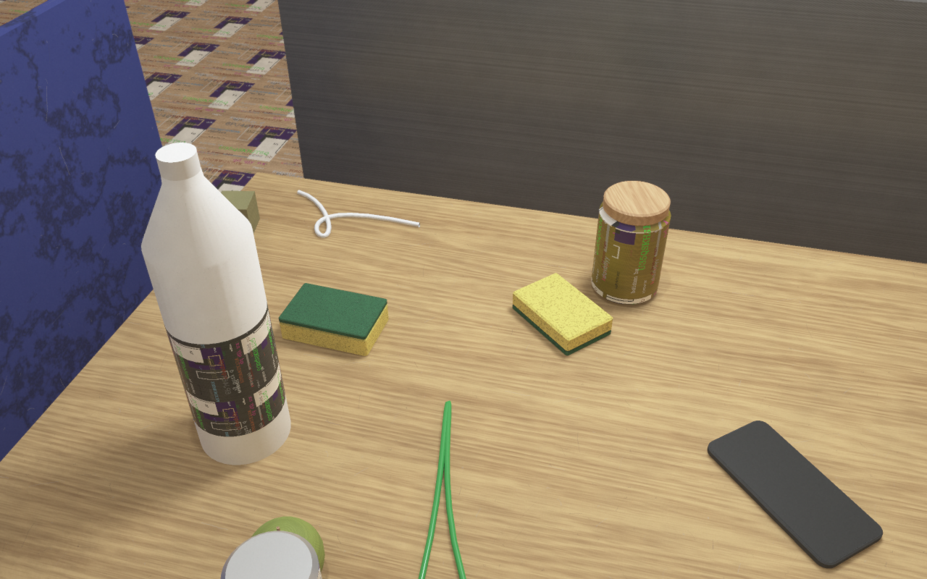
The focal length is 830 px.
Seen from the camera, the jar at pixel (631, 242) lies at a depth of 36 inches.
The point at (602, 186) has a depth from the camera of 50 inches.
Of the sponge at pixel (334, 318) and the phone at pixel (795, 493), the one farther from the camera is the sponge.
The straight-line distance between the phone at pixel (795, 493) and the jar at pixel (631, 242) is 12 inches.
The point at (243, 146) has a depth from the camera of 103 inches.
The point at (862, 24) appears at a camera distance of 41 inches.
